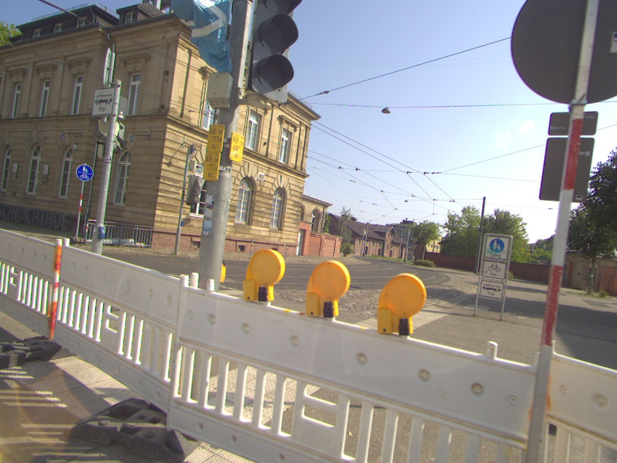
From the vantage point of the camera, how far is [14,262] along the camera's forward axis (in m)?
4.57

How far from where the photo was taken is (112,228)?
19560 mm

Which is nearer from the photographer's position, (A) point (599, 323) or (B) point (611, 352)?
(B) point (611, 352)

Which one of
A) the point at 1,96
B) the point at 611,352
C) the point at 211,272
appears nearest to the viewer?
the point at 211,272

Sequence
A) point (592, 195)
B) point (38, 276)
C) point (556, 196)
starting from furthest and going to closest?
point (38, 276), point (556, 196), point (592, 195)

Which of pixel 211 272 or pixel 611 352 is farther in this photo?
pixel 611 352

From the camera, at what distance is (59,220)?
20398 mm

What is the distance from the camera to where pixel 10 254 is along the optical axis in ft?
15.3

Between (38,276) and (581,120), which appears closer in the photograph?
(581,120)

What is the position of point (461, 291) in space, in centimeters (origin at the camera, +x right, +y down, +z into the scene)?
(749, 282, 1812)

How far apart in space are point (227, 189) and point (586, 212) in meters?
2.19

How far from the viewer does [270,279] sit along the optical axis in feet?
40.4

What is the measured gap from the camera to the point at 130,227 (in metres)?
18.8

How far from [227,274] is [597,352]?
741 centimetres

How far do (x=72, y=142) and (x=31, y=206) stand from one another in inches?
191

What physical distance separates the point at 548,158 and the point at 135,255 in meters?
14.2

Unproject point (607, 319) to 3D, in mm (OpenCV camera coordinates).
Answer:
(10865, 3069, 13057)

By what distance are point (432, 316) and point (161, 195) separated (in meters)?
14.0

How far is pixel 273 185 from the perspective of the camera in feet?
83.2

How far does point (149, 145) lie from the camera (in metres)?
18.7

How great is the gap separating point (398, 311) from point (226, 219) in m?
6.75

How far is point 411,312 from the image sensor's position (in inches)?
364

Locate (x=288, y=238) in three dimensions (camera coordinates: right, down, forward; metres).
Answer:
(-1.40, 0.50, 27.39)
